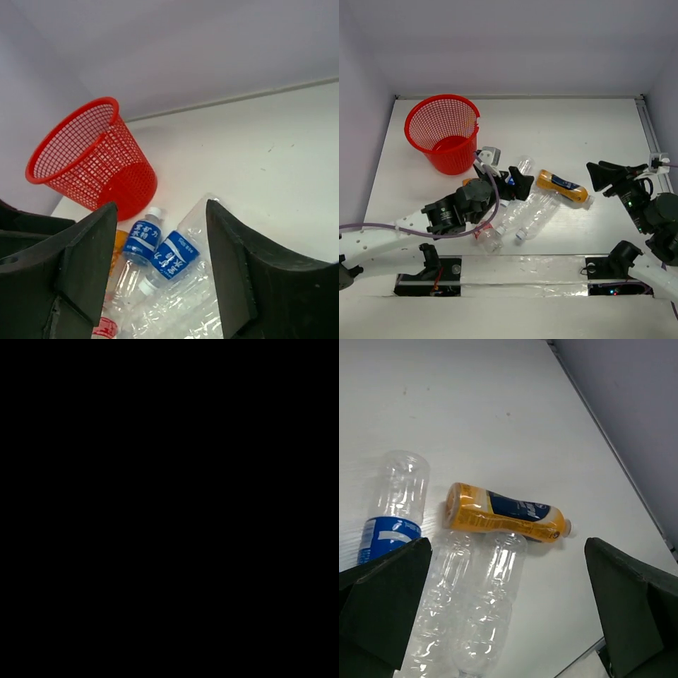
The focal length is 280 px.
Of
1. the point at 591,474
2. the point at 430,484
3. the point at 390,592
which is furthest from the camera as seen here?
the point at 591,474

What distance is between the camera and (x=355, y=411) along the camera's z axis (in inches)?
16.60

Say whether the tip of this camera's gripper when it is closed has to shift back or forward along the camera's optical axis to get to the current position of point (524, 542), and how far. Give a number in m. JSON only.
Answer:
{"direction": "forward", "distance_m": 0.252}

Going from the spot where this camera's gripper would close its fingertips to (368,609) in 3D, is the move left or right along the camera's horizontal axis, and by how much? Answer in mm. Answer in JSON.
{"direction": "left", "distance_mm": 44}

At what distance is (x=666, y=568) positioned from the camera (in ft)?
1.951

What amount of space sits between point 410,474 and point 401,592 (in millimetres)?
284

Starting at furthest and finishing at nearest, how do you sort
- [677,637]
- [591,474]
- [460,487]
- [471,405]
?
[591,474] > [471,405] > [460,487] > [677,637]

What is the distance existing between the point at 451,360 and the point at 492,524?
38.1cm

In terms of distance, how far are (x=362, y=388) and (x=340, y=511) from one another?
0.703 ft

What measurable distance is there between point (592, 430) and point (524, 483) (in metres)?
0.297

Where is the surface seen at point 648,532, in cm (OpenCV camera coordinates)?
(32.3, 5.6, 62.2)

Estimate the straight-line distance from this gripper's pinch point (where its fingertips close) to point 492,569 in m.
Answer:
0.270

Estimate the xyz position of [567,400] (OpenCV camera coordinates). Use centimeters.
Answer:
(15.1, -27.4, 70.0)

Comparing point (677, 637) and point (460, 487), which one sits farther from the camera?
point (460, 487)

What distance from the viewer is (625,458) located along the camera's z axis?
2.362 feet

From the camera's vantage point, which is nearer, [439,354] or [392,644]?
[392,644]

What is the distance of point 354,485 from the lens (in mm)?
375

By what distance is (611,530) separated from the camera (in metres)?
0.566

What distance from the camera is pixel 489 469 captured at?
0.489m

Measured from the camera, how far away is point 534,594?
1.392 ft

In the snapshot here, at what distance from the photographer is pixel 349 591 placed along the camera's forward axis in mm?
80

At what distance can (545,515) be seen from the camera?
1.374 ft

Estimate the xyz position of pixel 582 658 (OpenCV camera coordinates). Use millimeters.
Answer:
(113, 228, 411)

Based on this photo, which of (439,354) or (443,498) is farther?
(439,354)

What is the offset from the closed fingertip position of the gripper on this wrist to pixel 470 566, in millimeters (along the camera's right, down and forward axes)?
(-54, 65, 248)

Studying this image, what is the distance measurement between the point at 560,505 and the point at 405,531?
0.304 m

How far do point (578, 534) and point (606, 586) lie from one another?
1.374ft
